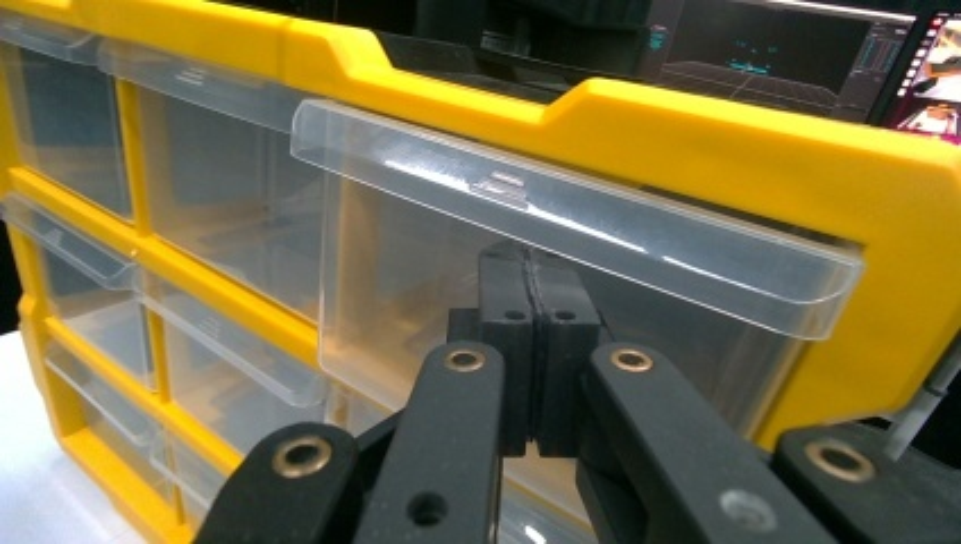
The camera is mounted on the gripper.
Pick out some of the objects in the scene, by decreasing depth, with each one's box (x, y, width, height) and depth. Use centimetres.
black computer monitor: [657, 0, 256, 122], 131.2 cm
clear plastic drawer: [45, 345, 125, 156], 27.0 cm
clear plastic drawer: [0, 195, 156, 195], 26.9 cm
clear plastic drawer: [150, 431, 77, 99], 25.3 cm
clear plastic drawer: [0, 11, 131, 207], 23.3 cm
clear plastic drawer: [141, 279, 188, 174], 21.8 cm
yellow drawer organizer: [0, 0, 961, 542], 18.8 cm
clear plastic drawer: [100, 43, 224, 277], 18.4 cm
clear plastic drawer: [292, 100, 569, 328], 8.2 cm

